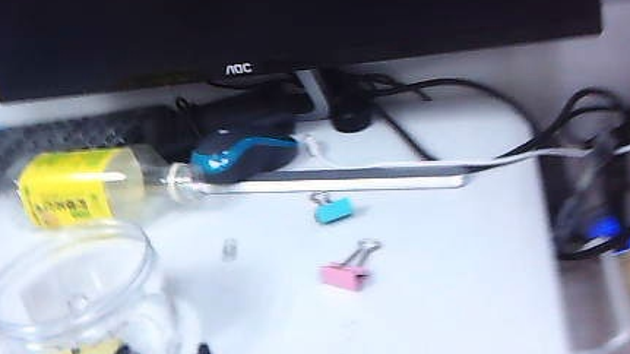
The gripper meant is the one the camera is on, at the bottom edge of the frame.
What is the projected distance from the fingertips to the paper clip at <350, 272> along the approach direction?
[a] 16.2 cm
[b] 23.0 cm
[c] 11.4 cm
[b]

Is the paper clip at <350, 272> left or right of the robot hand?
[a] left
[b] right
[b]

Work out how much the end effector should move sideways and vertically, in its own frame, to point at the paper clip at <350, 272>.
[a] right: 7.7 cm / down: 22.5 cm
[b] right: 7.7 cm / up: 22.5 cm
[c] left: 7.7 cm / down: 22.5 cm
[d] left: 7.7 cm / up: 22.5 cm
[a]

